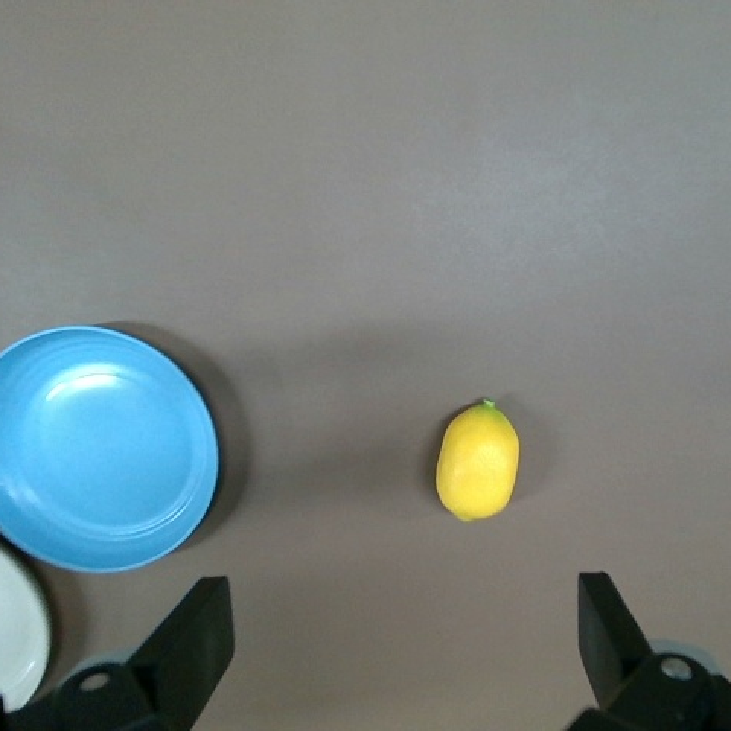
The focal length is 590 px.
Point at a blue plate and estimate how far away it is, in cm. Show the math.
Location: (92, 445)
Edge pixels: (89, 328), (89, 570)
Span in the image = 570 - 328 = 242 px
True span ≈ 19.6 cm
Depth = focal length * true span / span in the image = 590 * 19.6 / 242 = 47.8 cm
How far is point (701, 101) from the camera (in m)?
0.435
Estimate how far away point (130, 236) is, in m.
0.454
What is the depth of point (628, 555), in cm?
49.4
